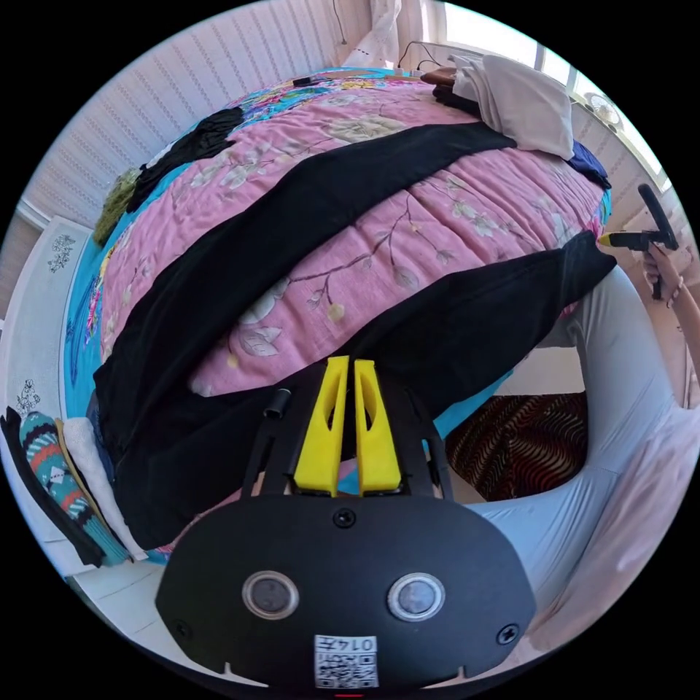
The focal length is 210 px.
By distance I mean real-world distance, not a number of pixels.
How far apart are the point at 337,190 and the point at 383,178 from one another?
87mm

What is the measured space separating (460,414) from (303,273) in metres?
0.33

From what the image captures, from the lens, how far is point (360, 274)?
26.9 cm

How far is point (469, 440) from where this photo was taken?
72.2 centimetres

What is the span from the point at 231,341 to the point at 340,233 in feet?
0.76

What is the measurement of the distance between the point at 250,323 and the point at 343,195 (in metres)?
0.26

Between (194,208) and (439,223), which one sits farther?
(194,208)

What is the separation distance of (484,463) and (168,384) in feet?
2.74

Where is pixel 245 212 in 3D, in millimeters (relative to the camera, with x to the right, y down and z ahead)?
(-177, -236, 259)

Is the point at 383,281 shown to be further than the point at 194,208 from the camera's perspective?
No

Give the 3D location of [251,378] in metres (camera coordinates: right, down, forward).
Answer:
(-0.139, 0.030, 0.262)

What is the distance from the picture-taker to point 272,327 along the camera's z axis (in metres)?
0.27

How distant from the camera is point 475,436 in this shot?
0.69 metres

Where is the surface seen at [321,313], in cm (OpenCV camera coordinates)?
(-4.2, -5.7, 26.5)

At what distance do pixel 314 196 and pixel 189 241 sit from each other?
0.30 meters

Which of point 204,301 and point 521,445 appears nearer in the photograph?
point 204,301

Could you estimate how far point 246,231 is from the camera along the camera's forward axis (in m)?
0.26

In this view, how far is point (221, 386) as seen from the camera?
265 millimetres

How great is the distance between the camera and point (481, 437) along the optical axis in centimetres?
64.3

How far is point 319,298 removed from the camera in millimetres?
267

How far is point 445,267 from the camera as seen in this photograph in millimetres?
257
